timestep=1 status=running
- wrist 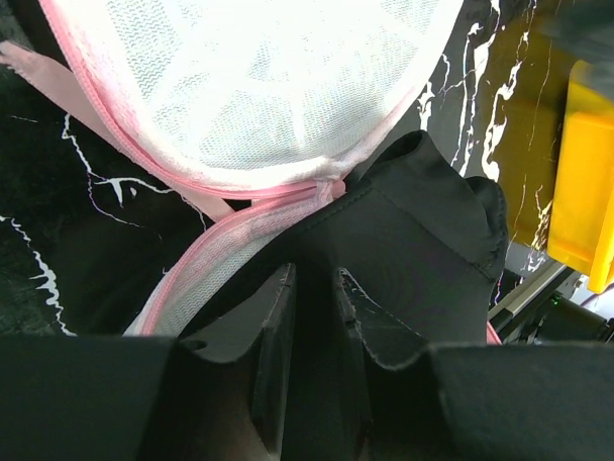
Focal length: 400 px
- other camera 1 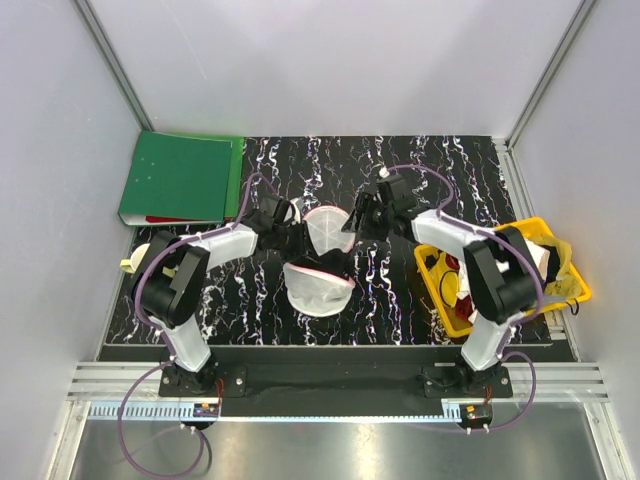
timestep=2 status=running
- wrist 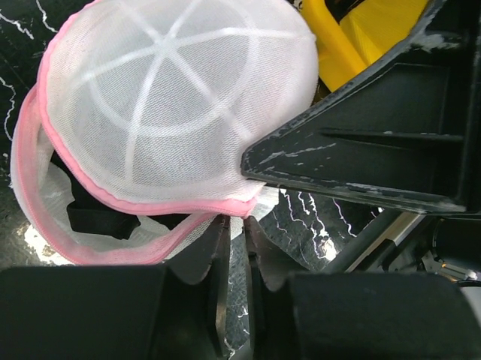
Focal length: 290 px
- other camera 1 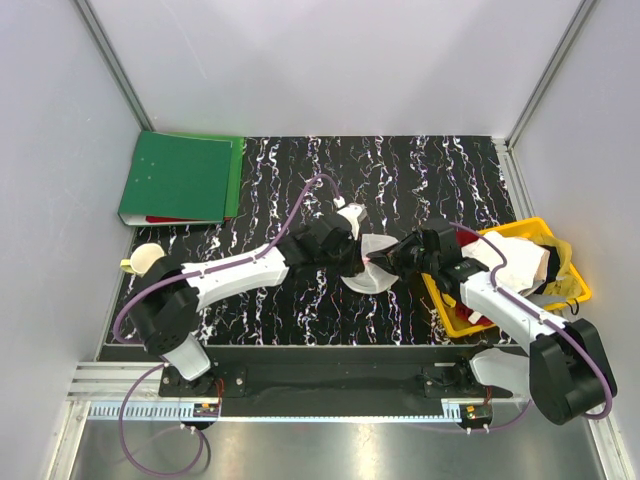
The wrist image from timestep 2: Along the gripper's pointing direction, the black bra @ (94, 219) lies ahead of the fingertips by 1 cm.
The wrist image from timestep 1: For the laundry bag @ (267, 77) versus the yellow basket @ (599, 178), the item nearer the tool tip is the laundry bag.
